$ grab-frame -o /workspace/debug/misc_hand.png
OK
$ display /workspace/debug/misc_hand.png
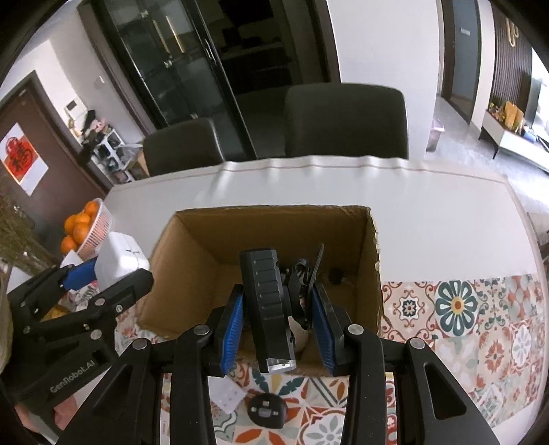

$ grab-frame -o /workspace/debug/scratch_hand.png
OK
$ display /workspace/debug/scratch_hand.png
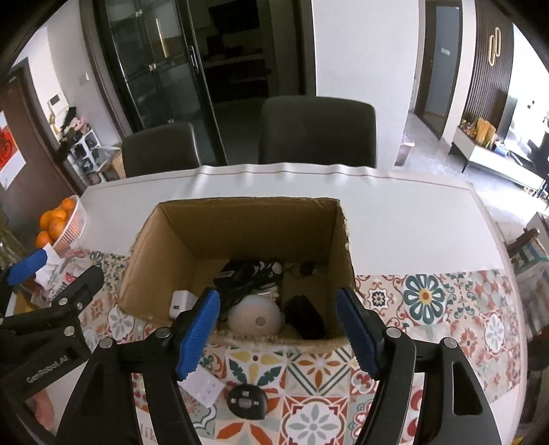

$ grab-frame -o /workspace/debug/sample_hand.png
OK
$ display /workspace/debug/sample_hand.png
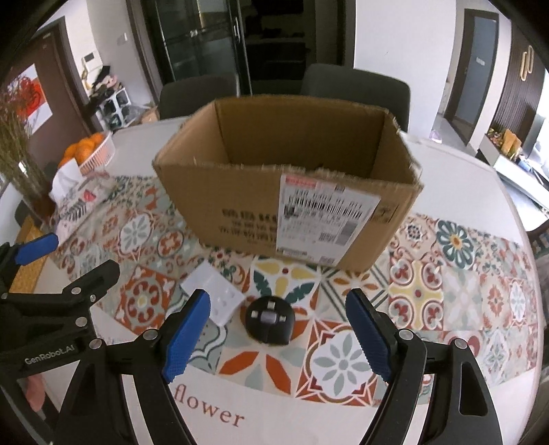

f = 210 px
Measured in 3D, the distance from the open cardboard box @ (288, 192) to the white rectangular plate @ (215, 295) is 6 inches.
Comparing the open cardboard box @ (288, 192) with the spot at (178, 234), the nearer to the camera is the open cardboard box @ (288, 192).
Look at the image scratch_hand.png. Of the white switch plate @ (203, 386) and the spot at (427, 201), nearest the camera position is the white switch plate @ (203, 386).
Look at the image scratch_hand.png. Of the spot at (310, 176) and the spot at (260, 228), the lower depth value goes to the spot at (260, 228).
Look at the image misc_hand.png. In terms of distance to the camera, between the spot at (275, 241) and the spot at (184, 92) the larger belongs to the spot at (184, 92).
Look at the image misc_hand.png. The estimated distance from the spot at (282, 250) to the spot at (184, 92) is 63 inches.
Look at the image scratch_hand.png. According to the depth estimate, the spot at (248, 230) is 11 inches from the camera.
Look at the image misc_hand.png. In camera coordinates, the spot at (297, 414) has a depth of 8 inches.
